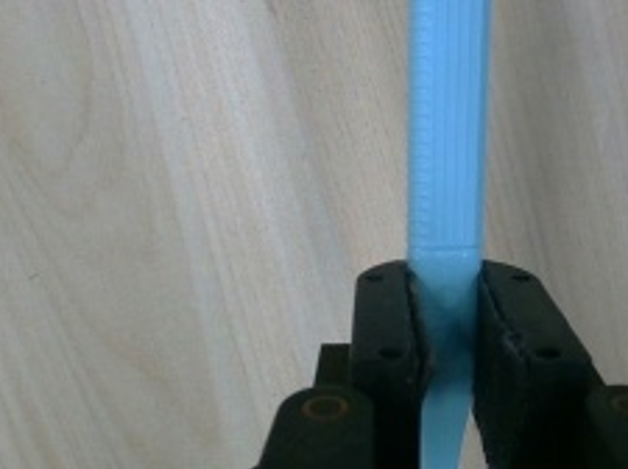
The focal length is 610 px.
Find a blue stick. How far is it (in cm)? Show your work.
Location: (447, 113)
Opposite edges: (409, 267), (478, 268)
Apparent size = √((478 - 409)² + (268 - 267)²) = 69 px
Physical size ≈ 1.0 cm
Distance from the camera = focal length · physical size / apparent size = 610 · 1.0 / 69 = 8.8 cm
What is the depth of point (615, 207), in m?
0.162
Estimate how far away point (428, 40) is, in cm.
8.0
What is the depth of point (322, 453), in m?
0.061
